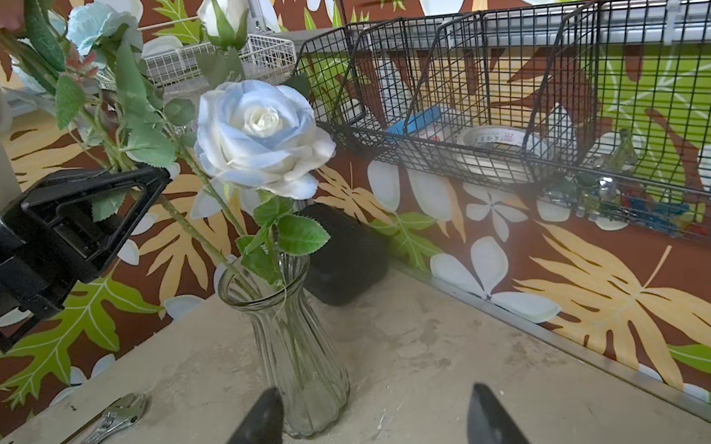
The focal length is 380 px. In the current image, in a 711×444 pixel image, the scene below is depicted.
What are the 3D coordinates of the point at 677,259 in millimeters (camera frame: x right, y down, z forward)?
(339, 36, 390)

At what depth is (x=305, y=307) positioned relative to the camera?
1.413 ft

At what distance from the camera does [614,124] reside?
1.206 feet

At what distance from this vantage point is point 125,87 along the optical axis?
0.910 ft

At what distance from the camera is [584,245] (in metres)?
0.462

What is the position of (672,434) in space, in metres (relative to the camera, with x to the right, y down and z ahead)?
(0.336, 0.208, 0.405)

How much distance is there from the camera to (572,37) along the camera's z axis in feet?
1.080

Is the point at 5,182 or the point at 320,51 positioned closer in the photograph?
the point at 5,182

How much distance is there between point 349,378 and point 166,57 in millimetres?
555

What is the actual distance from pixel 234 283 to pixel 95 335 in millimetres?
445

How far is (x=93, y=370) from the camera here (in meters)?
0.719

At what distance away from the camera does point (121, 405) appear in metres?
0.587

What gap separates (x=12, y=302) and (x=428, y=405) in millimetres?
425

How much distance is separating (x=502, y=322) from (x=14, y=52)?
1.937ft

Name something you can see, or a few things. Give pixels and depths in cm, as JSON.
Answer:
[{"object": "vase", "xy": [301, 357], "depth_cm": 43.7}]

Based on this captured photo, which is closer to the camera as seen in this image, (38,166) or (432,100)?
(432,100)

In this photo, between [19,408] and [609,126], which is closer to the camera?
[609,126]

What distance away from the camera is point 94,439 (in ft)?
1.816
